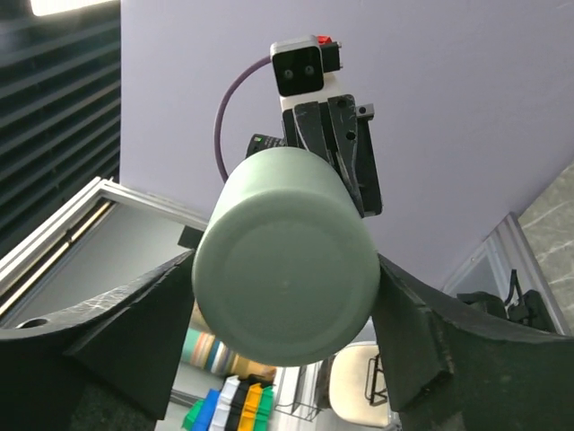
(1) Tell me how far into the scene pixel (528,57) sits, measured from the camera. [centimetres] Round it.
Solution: approx. 56 centimetres
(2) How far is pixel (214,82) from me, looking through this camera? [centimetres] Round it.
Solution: approx. 68 centimetres
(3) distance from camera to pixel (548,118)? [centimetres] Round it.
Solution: approx. 60 centimetres
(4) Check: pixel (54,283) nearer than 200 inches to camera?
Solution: yes
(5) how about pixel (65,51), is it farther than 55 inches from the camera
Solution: yes
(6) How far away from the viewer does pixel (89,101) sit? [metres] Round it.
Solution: approx. 3.00 metres
